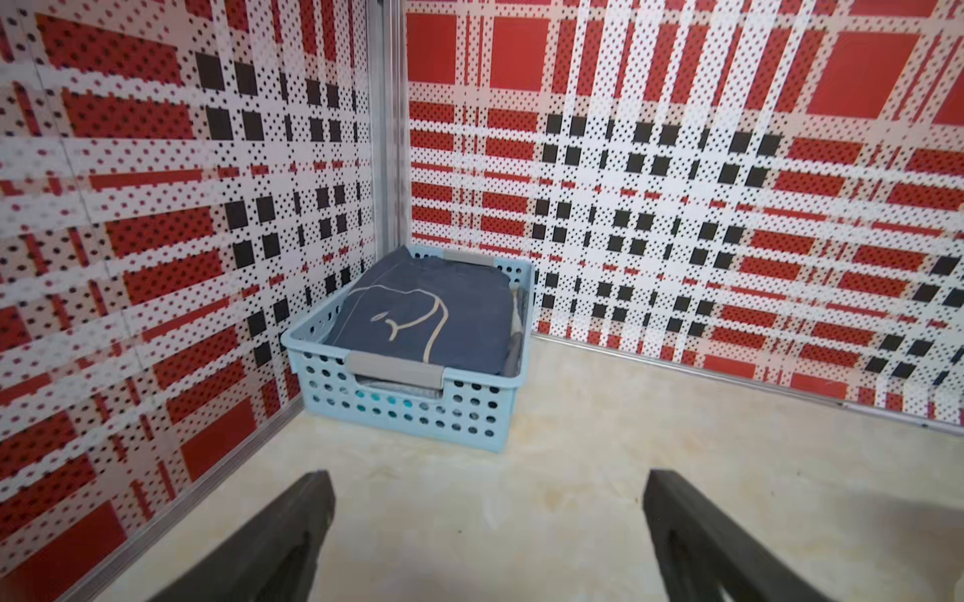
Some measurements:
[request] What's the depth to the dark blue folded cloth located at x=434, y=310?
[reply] About 34.9 centimeters.
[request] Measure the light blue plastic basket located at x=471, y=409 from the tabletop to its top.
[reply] About 8.5 centimeters.
